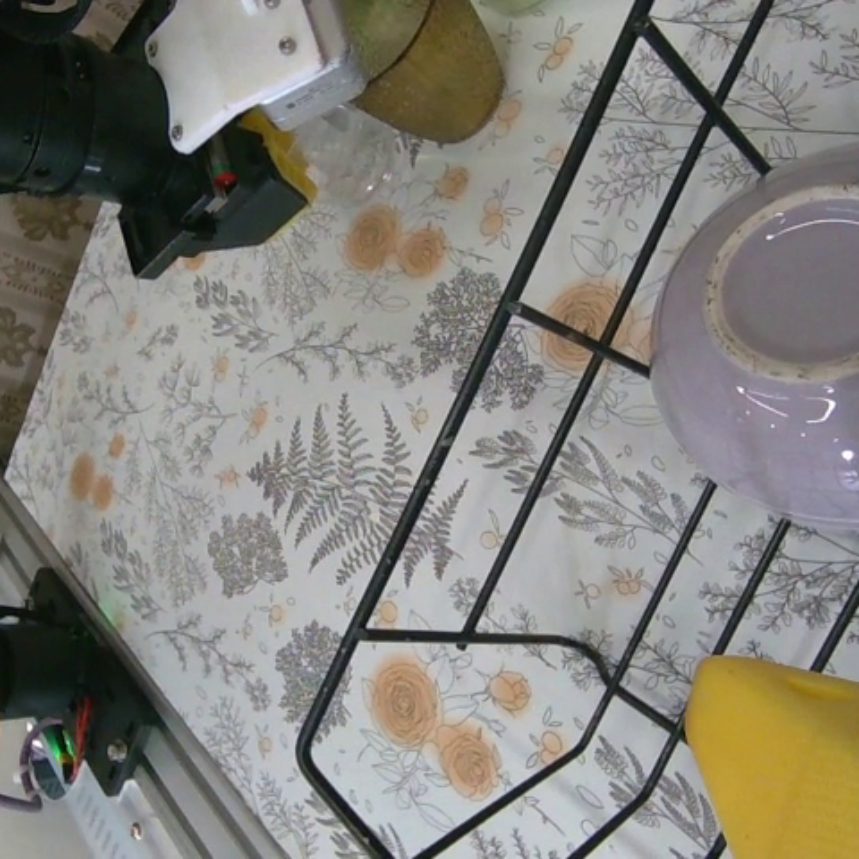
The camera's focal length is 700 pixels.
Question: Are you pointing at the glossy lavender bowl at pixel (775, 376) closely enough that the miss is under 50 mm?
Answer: No

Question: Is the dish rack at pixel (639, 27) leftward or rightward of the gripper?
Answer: Right, that's it.

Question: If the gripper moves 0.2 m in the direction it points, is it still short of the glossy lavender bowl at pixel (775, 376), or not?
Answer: No

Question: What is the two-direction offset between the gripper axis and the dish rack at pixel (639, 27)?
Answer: It's 8.4 cm to the right and 9.1 cm up.

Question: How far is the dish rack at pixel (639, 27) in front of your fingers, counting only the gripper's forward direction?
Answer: About 14.9 cm along the axis.

